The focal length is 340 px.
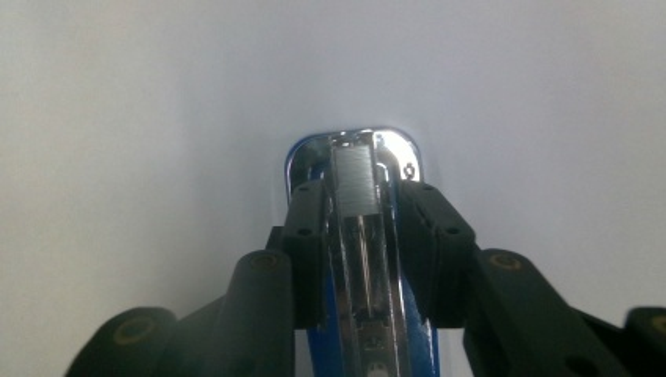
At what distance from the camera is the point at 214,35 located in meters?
0.150

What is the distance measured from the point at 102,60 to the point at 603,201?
22.4cm

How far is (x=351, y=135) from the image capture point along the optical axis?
0.111m

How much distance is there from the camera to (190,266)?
0.148 metres

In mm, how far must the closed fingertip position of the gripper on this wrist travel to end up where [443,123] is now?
60

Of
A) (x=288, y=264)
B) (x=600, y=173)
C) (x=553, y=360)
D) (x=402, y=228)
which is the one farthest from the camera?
(x=600, y=173)

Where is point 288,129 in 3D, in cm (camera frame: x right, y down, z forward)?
(-1.9, -2.6, 14.7)

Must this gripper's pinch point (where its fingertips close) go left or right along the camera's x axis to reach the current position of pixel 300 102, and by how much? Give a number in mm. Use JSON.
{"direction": "left", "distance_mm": 22}

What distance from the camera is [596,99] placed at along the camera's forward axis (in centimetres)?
13.9

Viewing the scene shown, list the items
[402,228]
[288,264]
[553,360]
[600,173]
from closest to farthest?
[553,360], [288,264], [402,228], [600,173]

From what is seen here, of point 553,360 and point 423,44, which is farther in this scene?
point 423,44

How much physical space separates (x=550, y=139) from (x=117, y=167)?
186 mm

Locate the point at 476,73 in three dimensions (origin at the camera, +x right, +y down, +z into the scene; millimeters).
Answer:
(61, -49, 142)

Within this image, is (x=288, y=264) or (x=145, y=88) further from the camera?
(x=145, y=88)

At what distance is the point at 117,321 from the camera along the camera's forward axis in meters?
0.058

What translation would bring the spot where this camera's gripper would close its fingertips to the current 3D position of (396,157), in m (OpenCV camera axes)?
(0.013, -0.019, 0.003)

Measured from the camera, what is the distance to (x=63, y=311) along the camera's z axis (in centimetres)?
15.1

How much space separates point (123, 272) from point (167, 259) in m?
0.021

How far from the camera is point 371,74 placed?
0.145 m

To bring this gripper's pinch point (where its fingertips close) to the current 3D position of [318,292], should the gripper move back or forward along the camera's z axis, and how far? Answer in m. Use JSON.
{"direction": "back", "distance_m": 0.035}

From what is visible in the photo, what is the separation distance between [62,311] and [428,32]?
20.2 centimetres

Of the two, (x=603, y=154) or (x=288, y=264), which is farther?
(x=603, y=154)

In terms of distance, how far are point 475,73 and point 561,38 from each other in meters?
0.038

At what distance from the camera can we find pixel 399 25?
0.476ft

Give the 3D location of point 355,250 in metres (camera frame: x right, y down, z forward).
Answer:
(0.007, 0.018, 0.100)

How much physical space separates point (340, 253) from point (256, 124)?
0.073 metres

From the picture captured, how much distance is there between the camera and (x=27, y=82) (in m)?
0.155
